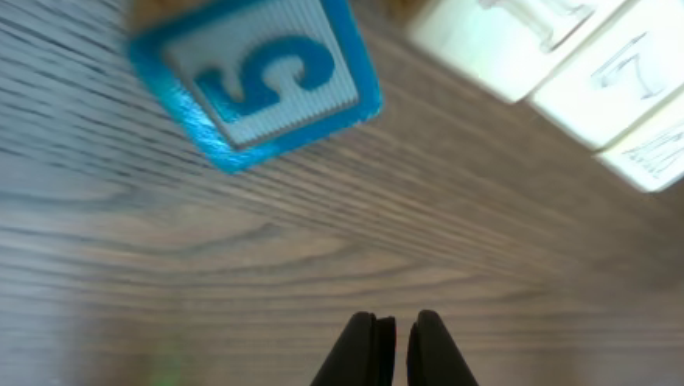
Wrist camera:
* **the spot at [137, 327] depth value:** 17 cm
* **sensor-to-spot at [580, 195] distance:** 17 cm
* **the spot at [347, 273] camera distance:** 18 cm
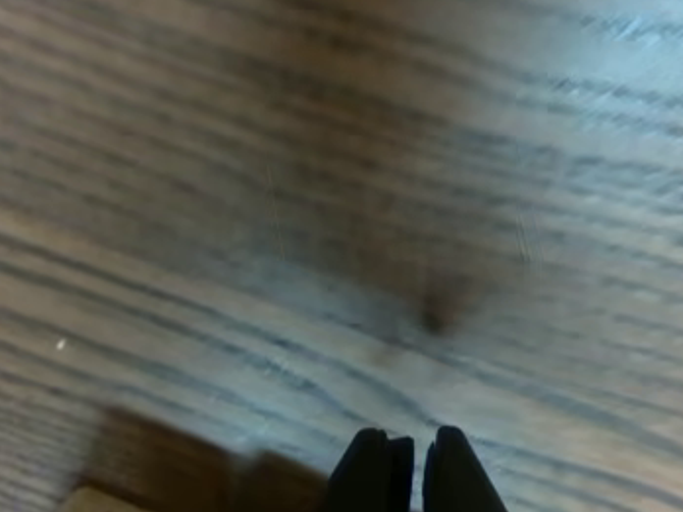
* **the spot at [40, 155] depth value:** 11 cm
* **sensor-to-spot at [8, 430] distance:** 13 cm
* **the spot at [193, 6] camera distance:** 10 cm
